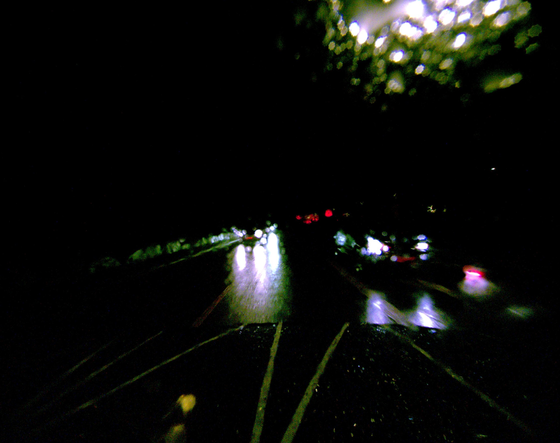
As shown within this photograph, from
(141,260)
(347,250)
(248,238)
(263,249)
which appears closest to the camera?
(347,250)

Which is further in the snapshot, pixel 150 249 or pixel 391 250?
pixel 150 249

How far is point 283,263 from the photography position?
8.17 meters

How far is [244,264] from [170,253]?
4.36 metres

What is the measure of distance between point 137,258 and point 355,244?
809 centimetres

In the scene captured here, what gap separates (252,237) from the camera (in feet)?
49.8

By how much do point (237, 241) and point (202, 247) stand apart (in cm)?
564

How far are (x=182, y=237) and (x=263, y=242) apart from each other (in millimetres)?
6397

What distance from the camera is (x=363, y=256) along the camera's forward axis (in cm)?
536

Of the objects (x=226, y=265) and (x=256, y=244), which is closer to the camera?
(x=226, y=265)

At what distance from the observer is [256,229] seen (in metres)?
18.5

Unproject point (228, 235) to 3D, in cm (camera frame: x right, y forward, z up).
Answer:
(-521, 1936, -115)

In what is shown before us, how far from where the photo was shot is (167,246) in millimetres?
9719

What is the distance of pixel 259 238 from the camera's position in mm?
15326

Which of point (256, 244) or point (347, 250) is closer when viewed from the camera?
point (347, 250)

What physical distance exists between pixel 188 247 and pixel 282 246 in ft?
19.9

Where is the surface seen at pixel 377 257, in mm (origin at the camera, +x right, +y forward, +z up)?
(2564, 5206, -882)

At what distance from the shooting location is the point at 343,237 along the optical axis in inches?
292

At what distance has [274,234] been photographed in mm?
27016

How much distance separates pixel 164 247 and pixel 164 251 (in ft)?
0.67

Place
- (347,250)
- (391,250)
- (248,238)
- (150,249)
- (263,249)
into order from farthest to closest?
(248,238) > (263,249) > (150,249) > (347,250) > (391,250)

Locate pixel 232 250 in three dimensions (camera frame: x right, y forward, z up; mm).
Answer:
(-3113, 12696, -1720)

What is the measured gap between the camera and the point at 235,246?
14795 mm
